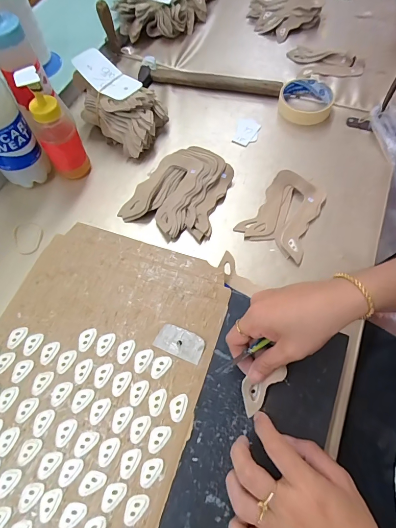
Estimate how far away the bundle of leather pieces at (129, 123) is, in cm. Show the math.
Endpoints: (81, 117), (168, 118)
Physical size ≈ 13.7 cm
Apparent size = sqrt((168 - 81)^2 + (118 - 117)^2) = 87 px
Focal length ≈ 330 px
Distance from the camera = focal length * physical size / apparent size = 330 * 13.7 / 87 = 52.0 cm
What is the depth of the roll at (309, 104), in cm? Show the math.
Endpoints: (278, 102), (333, 102)
Physical size ≈ 9.2 cm
Apparent size = 333 - 278 = 55 px
Distance from the camera = focal length * physical size / apparent size = 330 * 9.2 / 55 = 55.2 cm
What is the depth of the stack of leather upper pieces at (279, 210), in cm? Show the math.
Endpoints: (288, 170), (252, 240)
Physical size ≈ 10.9 cm
Apparent size = sqrt((288 - 252)^2 + (240 - 170)^2) = 79 px
Distance from the camera = focal length * physical size / apparent size = 330 * 10.9 / 79 = 45.5 cm
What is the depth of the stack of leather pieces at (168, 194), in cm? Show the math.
Endpoints: (206, 149), (167, 240)
Physical size ≈ 14.0 cm
Apparent size = sqrt((206 - 167)^2 + (240 - 149)^2) = 99 px
Distance from the camera = focal length * physical size / apparent size = 330 * 14.0 / 99 = 46.7 cm
